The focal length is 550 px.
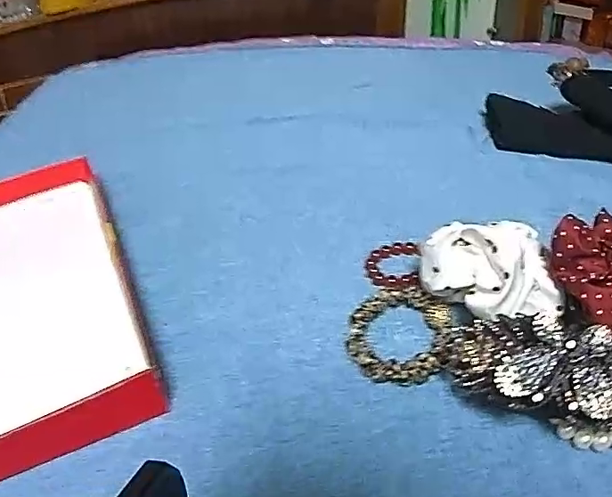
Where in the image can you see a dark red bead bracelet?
[394,260]

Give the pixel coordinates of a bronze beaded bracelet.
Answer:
(394, 336)

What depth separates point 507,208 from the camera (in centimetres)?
37.6

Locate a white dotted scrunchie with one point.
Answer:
(492, 269)

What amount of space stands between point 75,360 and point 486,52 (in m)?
0.67

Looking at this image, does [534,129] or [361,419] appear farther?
[534,129]

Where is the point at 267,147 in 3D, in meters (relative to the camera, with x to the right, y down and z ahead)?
(-0.035, -0.087, 0.467)

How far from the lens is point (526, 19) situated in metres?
0.87

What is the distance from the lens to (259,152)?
46.1 centimetres

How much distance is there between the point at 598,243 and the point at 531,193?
14.2cm

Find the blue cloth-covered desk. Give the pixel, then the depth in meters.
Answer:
[291, 175], 0.424 meters

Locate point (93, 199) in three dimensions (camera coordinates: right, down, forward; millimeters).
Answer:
(-166, -41, 403)

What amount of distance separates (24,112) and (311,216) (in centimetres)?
47.1

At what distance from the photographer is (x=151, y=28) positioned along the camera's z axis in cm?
85.4

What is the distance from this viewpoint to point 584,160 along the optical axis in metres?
0.44

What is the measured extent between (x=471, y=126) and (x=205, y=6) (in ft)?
1.82

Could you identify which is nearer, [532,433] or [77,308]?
[532,433]

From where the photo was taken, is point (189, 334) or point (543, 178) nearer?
point (189, 334)

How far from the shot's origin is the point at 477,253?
0.816 ft

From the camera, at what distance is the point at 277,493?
0.21m

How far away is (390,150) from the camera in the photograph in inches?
17.93
